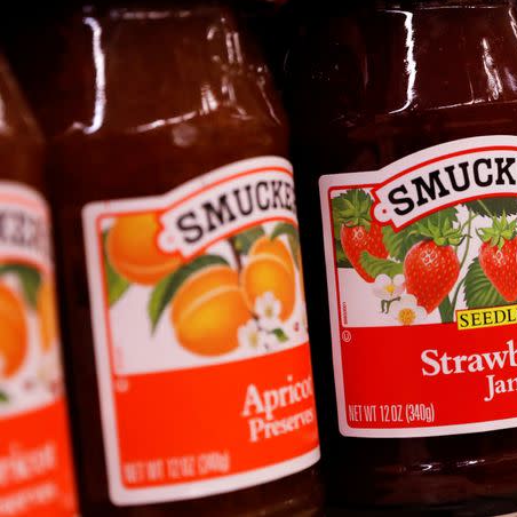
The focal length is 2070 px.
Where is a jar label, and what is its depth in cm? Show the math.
Location: (203, 335)
Opposite edges: (196, 496), (206, 174)
Size in pixels = √((206 - 196)² + (496 - 174)²) = 322 px
Real size ≈ 7.0 cm
Depth = focal length × real size / size in pixels = 2070 × 7.0 / 322 = 45.0 cm
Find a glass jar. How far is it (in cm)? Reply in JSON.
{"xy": [434, 217], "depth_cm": 47.7}
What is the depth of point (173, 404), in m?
0.444
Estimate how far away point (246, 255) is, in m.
0.456
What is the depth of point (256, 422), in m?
0.454
